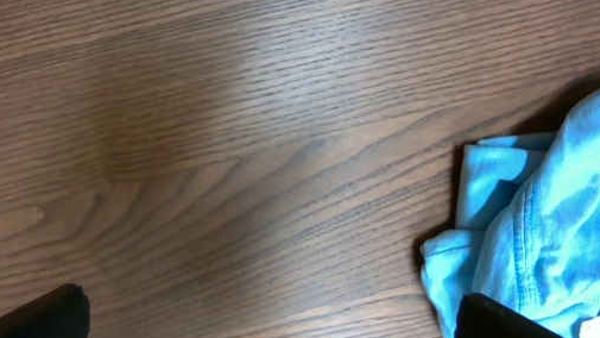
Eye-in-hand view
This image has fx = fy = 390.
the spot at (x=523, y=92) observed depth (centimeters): 26
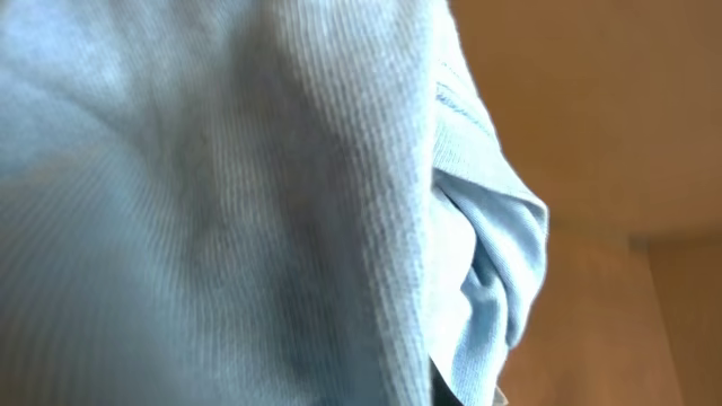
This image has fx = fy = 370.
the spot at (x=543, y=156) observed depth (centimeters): 42
